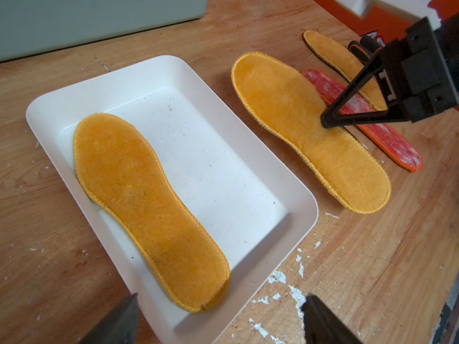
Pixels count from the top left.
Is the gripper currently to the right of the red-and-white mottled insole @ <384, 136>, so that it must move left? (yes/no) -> no
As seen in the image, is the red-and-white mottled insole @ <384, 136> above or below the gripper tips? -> above
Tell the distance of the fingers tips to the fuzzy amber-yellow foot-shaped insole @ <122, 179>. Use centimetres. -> 17.2 cm
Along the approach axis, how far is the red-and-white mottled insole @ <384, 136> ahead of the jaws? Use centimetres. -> 27.8 cm
